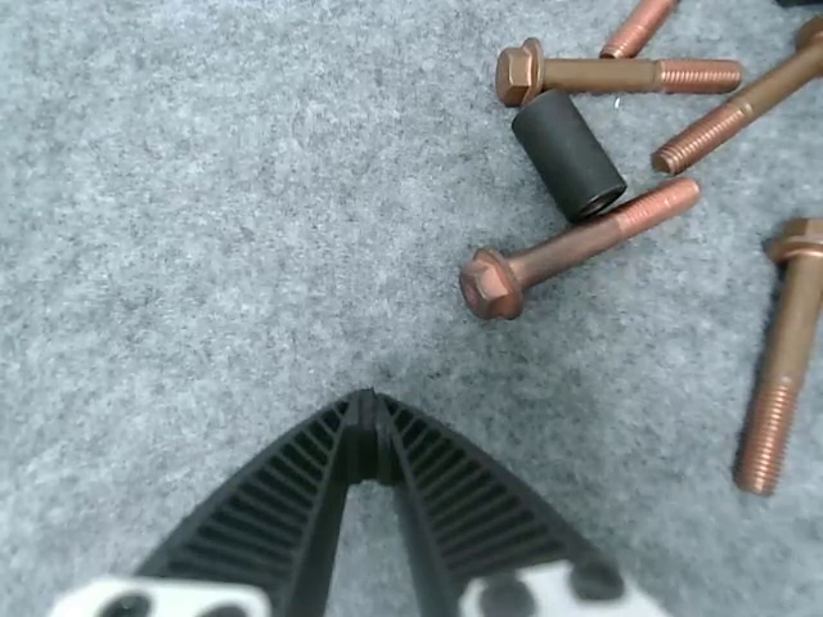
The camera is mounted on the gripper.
how long the black sleeve located at [569, 153] is?
A. 0.05 meters B. 0.04 meters C. 0.07 meters
=> B
what depth is the grey worktop located at [181, 193] at
A. 0.03 meters B. 0.17 meters C. 0.09 meters D. 0.05 meters
=> B
Distance between the grey worktop located at [181, 193] and the black sleeve located at [569, 153] please
A. 0.11 meters B. 0.39 meters C. 0.21 meters
=> A
